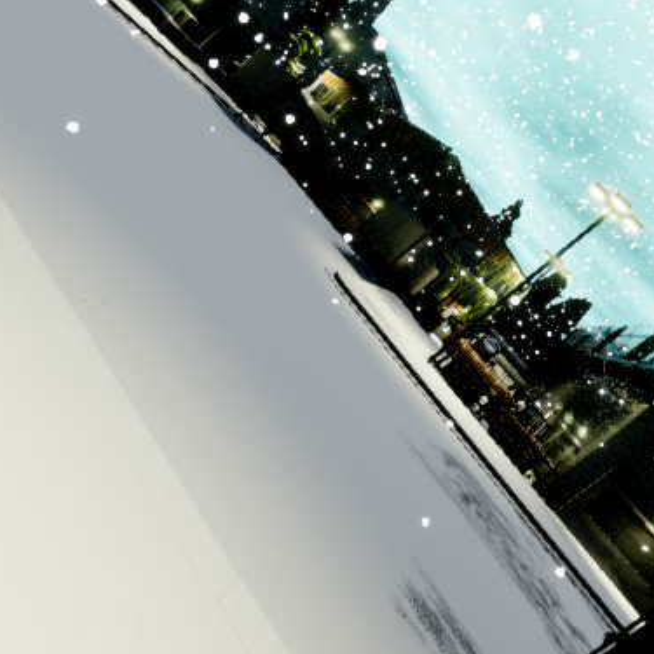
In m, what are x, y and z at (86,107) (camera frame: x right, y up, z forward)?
(-4.65, 4.25, 10.23)

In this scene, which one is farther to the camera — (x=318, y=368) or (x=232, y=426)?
(x=318, y=368)

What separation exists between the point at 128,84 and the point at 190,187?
4708 millimetres

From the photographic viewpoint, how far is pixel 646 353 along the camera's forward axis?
31.4 metres

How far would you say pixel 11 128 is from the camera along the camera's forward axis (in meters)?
7.01

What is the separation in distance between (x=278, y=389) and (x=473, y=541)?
5843 mm

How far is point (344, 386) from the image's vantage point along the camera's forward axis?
11.8m

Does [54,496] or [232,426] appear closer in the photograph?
[54,496]

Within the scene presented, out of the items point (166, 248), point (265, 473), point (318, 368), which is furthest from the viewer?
point (318, 368)

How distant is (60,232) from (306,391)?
4771 mm

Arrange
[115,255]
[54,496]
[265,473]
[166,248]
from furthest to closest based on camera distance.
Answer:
[166,248] > [115,255] > [265,473] > [54,496]

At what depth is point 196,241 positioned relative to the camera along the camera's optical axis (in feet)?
33.4

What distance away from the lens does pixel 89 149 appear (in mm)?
8872

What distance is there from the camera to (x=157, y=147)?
1262cm

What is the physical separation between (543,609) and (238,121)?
3007 cm

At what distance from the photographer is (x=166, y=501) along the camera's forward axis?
4.34 m

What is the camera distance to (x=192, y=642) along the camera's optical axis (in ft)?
12.3

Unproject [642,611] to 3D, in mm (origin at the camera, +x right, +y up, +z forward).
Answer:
(12220, -10774, 23498)

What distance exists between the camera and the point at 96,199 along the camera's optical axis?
25.4 ft

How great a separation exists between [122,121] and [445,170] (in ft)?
113

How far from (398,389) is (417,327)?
52.5ft

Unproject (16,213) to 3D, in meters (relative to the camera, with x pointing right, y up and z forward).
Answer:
(-3.29, 1.22, 5.77)

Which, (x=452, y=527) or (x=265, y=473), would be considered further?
(x=452, y=527)
